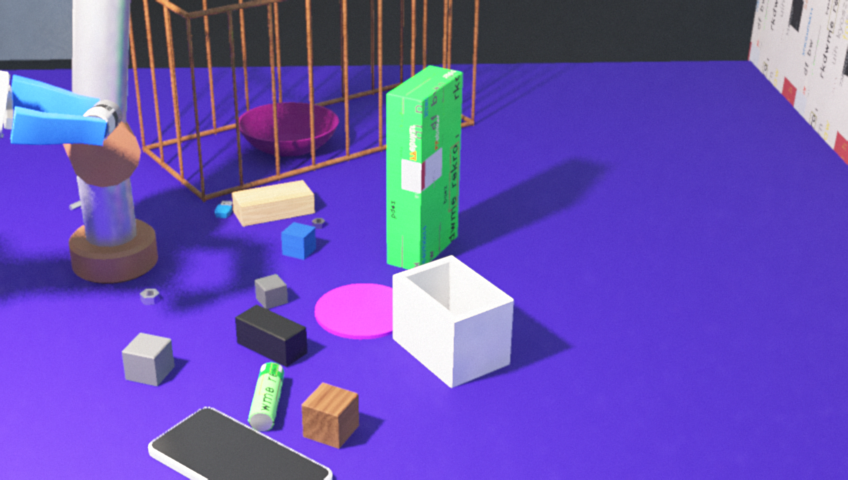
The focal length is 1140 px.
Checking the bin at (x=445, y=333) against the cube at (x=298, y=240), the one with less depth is the bin.
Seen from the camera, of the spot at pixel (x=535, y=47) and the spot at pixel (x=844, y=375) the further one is the spot at pixel (x=535, y=47).
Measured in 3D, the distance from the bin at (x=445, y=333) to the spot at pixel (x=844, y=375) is 37 cm.
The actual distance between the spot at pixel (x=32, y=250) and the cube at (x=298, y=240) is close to 28 cm.
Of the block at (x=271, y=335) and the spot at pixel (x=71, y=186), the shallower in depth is the block at (x=271, y=335).
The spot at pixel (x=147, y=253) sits 116 cm from the camera.
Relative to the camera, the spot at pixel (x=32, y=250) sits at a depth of 121 cm.
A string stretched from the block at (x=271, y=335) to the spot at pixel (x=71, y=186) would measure 45 cm.
